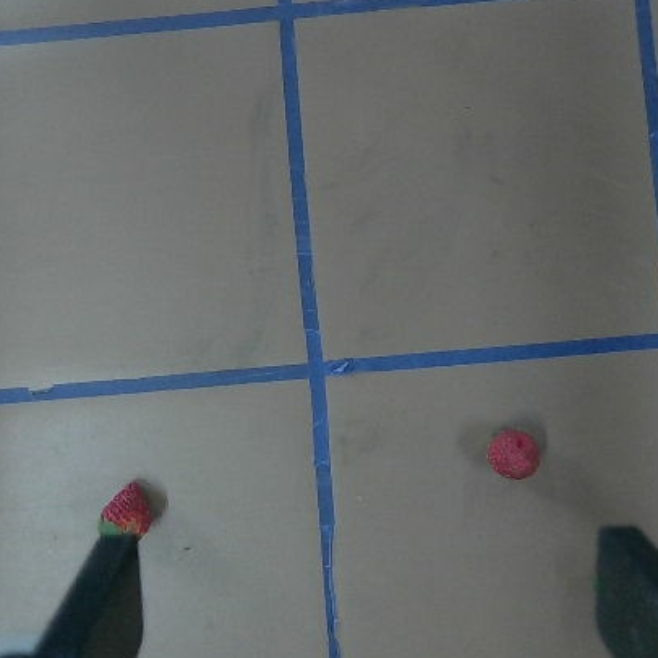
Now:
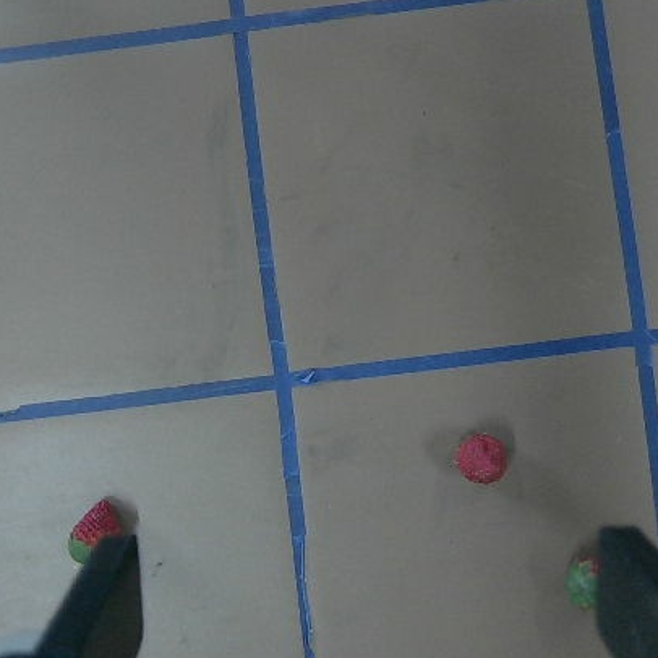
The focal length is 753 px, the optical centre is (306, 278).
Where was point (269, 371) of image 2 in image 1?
[304, 360]
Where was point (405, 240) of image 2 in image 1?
[445, 234]
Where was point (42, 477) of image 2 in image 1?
[73, 457]
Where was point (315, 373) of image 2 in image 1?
[349, 363]
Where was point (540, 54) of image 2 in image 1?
[586, 52]
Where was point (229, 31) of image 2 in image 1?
[275, 18]
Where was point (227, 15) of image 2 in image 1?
[274, 1]
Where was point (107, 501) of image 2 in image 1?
[138, 483]
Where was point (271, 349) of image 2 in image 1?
[306, 337]
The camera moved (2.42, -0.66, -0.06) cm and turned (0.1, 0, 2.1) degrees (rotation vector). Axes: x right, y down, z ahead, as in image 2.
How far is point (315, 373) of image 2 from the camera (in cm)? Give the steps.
Match in image 1: (349, 363)
Lens distortion: small
Without the rotation = (349, 363) rotated by (-0.1, 0, -2.1) degrees = (352, 363)
Parallax in x = 352 − 315 = 37 px
Pixels from centre = 352 − 306 = 46 px
Depth = (focal length × move right − pixels from centre × move ahead) ÷ parallax = (753 × 2.42 − 46 × (-0.06)) ÷ 37 = (1822.26 − (-2.76)) ÷ 37 = 1825.02 ÷ 37 = 49.3 cm
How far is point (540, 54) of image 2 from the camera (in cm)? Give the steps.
Match in image 1: (586, 52)
Lens distortion: small
Without the rotation = (586, 52) rotated by (-0.1, 0, -2.1) degrees = (577, 43)
Parallax in x = 577 − 540 = 37 px
Pixels from centre = 577 − 306 = 271 px
Depth = (focal length × move right − pixels from centre × move ahead) ÷ parallax = (753 × 2.42 − 271 × (-0.06)) ÷ 37 = (1822.26 − (-16.26)) ÷ 37 = 1838.52 ÷ 37 = 49.7 cm
